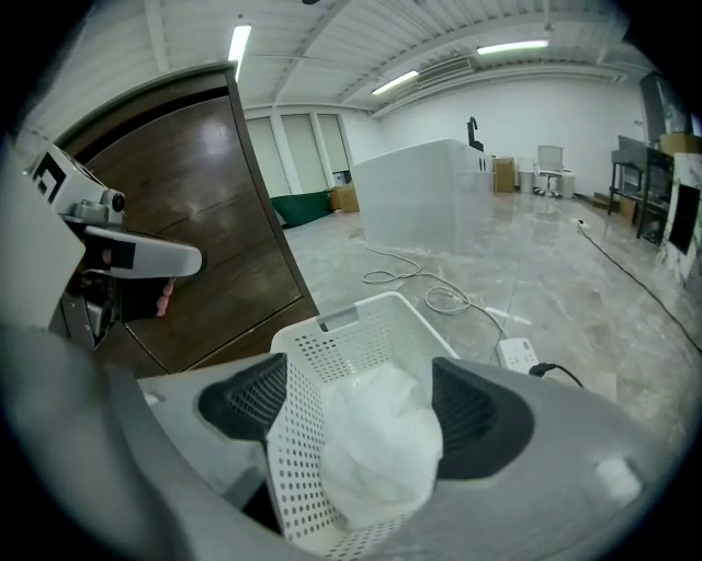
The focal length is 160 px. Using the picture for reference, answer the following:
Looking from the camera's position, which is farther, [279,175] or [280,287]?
[279,175]

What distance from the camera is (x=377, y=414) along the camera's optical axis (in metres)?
0.295

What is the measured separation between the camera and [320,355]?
0.338 m

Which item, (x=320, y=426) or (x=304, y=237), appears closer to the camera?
(x=320, y=426)

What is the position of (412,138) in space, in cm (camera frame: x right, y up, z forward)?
(169.4, 400.0, 386.2)

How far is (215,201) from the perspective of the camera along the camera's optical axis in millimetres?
226

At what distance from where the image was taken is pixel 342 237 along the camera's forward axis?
1.652 metres

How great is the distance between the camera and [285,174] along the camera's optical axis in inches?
133.45

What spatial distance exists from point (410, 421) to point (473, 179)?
1.244 meters

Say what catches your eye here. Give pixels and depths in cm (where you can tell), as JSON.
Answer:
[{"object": "towel", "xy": [377, 449]}, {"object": "basket", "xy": [328, 319], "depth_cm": 31.6}]

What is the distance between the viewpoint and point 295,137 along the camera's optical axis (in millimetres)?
3216

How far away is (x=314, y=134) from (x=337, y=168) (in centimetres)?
110.1

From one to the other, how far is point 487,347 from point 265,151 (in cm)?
458.8

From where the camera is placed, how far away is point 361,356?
36.8cm

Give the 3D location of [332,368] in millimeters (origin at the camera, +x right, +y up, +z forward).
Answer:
(-50, -217, 360)

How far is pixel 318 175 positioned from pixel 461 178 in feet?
13.593

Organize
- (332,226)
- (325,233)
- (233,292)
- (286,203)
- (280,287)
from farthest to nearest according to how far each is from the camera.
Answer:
(286,203) → (332,226) → (325,233) → (280,287) → (233,292)

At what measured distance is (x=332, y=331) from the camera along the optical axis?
326 mm
